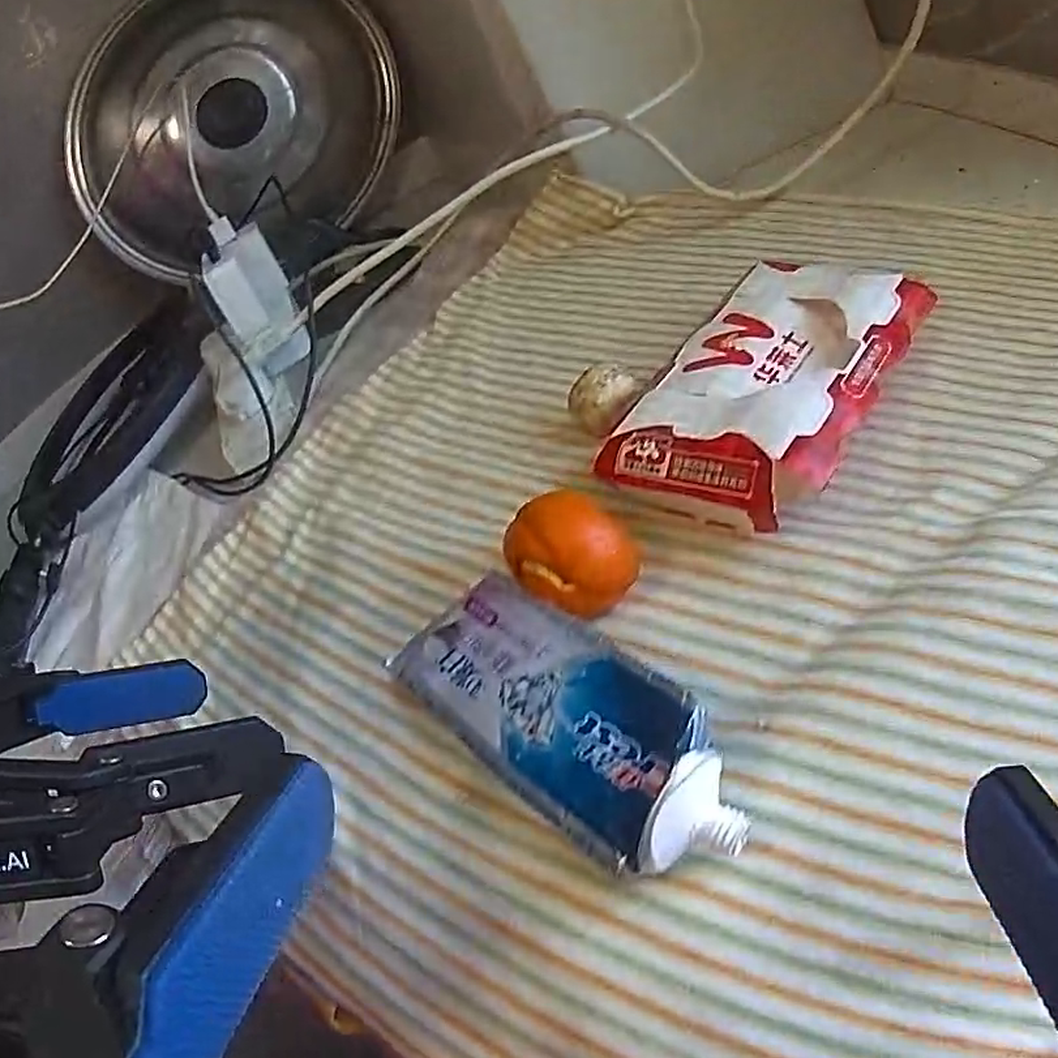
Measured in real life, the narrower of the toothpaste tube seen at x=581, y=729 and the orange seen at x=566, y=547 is the orange.
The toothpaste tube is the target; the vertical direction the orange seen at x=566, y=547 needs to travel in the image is down.
